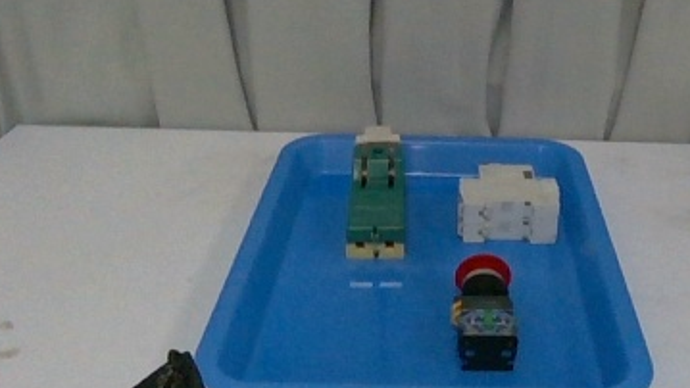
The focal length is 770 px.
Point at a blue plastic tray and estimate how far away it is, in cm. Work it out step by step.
Position in the image: (314, 327)
Edge pixels: (231, 269), (621, 277)
Size in pixels = sqrt((621 - 231)**2 + (277 - 269)**2) = 390 px
Actual size ~ 26.2 cm
Distance = focal length * actual size / size in pixels = 770 * 26.2 / 390 = 51.7 cm
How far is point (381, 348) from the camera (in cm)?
49.7
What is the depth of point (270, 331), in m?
0.511
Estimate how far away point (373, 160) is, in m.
0.629
